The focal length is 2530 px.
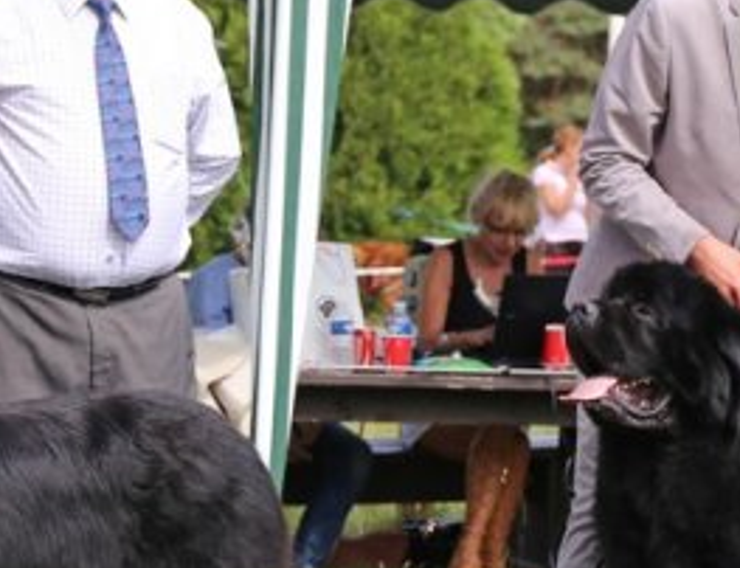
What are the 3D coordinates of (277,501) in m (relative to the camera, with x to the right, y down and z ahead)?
(-0.16, 0.38, 4.44)

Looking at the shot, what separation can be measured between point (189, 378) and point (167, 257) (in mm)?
281

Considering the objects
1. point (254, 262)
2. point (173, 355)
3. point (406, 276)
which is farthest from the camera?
point (406, 276)

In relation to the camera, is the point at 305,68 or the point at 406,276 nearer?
the point at 305,68

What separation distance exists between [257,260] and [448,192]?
49.7ft

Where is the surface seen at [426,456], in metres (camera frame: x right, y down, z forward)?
(0.19, 0.58, 8.58)

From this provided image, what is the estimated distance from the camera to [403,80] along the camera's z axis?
21899 millimetres

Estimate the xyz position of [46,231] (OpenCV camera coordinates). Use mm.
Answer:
(-581, -93, 4534)

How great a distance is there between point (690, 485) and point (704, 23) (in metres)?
0.87

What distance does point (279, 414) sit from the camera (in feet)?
23.6

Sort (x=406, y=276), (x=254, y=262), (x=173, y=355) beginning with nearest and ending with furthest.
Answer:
(x=173, y=355)
(x=254, y=262)
(x=406, y=276)

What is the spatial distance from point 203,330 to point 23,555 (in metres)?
3.87

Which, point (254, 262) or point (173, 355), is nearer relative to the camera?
point (173, 355)

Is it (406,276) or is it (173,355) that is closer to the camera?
(173,355)

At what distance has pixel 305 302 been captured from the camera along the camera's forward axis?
7.30m

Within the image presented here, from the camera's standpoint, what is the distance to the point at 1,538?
13.7 ft

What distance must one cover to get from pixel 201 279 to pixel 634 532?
3773 mm

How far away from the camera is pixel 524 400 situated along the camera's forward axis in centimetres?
775

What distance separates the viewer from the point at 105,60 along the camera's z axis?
455 cm

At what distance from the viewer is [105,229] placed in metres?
4.55

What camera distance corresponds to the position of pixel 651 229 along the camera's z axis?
185 inches

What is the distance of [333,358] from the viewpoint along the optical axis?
8.36m

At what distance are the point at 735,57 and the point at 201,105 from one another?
1005 mm
